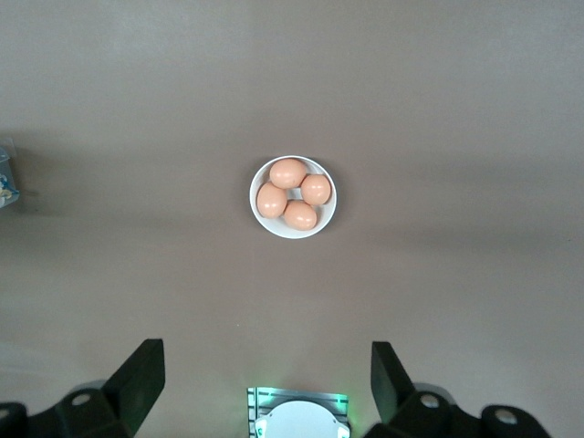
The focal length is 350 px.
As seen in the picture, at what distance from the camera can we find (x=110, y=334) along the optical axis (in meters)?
0.669

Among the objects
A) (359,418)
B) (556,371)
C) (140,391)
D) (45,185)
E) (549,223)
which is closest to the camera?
(140,391)

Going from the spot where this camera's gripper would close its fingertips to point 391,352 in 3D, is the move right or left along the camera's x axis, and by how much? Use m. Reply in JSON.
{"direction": "right", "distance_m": 0.048}

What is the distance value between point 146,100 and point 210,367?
1.605 feet

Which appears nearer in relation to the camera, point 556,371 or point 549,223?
point 549,223

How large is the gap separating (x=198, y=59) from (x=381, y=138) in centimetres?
27.2

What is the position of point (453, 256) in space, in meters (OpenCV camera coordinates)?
(0.248, 0.057, 0.547)

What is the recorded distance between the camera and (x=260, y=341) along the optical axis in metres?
0.643

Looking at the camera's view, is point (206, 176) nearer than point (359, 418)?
Yes

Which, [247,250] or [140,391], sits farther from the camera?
[247,250]

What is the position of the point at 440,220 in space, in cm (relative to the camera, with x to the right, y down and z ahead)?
(21.8, 0.0, 52.7)

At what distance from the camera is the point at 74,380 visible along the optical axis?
72.5 centimetres

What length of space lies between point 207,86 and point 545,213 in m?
0.516

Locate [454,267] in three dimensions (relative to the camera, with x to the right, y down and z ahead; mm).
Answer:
(253, 75, 553)

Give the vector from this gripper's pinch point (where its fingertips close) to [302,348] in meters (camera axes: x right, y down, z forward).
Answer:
(0.026, 0.172, 0.476)

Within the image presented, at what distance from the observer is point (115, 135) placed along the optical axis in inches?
20.64

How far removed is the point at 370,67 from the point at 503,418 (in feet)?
1.463

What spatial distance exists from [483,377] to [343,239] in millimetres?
371

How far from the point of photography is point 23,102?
0.518 m

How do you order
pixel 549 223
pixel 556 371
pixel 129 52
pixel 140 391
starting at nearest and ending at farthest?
1. pixel 140 391
2. pixel 129 52
3. pixel 549 223
4. pixel 556 371

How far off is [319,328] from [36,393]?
25.00 inches

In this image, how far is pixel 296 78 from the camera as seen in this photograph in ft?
1.549

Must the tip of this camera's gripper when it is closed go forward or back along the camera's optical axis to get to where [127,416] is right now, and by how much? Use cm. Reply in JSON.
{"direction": "back", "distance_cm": 4.8}

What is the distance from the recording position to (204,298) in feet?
2.032

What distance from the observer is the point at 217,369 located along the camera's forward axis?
0.677 m

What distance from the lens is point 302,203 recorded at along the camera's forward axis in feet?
1.640

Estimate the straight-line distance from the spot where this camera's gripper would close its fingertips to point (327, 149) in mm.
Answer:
380
